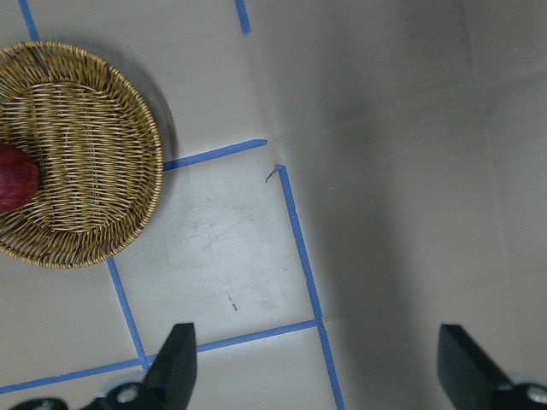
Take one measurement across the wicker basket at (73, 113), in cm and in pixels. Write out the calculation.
Physical span ≈ 23.9 cm
Opposite edges: (81, 49), (81, 266)
Span in pixels = 266 − 49 = 217 px
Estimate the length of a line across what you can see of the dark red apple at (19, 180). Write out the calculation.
Physical span ≈ 6.4 cm
Opposite edges: (19, 149), (19, 207)
Span in pixels = 207 − 149 = 58 px
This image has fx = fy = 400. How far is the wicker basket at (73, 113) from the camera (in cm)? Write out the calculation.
Depth = focal length × physical span / span in pixels = 400 × 23.9 / 217 = 44.1 cm
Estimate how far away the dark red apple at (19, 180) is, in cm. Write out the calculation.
Depth = focal length × physical span / span in pixels = 400 × 6.4 / 58 = 44.1 cm
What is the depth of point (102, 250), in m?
0.46
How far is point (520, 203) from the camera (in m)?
0.47
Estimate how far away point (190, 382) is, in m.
0.13
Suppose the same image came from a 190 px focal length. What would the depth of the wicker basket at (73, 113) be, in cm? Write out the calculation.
Depth = focal length × physical span / span in pixels = 190 × 23.9 / 217 = 20.9 cm
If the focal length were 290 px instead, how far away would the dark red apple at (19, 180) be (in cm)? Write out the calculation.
Depth = focal length × physical span / span in pixels = 290 × 6.4 / 58 = 32.0 cm
